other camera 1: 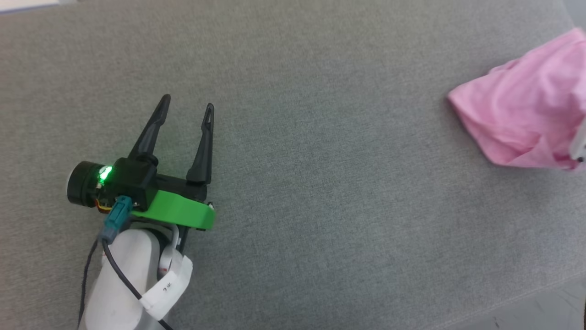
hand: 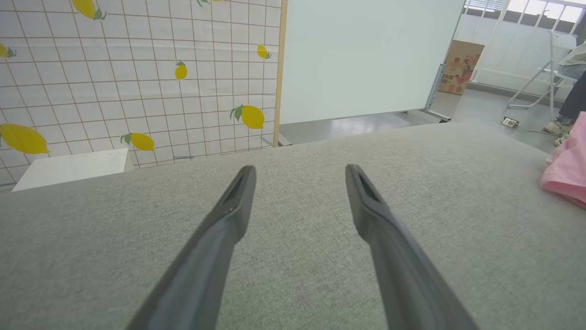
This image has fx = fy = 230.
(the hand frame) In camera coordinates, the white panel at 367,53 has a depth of 103 cm.
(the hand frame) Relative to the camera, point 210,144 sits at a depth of 75 cm.
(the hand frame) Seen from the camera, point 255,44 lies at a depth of 64 cm.
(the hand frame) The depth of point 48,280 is 12 cm.
